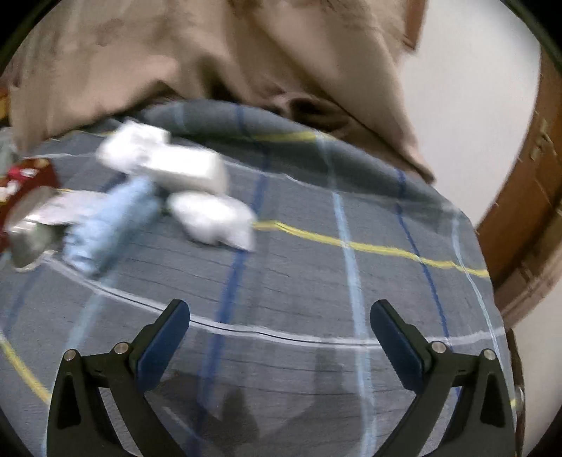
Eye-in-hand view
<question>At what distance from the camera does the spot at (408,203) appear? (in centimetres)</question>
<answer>28.0 centimetres</answer>
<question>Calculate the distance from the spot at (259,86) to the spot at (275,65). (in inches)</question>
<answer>2.1 inches</answer>
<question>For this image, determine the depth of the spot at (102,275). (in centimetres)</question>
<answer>14.0 centimetres</answer>
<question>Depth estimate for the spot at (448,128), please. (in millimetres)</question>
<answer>351 millimetres</answer>
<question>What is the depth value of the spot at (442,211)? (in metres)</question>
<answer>0.262 metres</answer>
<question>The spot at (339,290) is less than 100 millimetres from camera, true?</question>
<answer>No</answer>
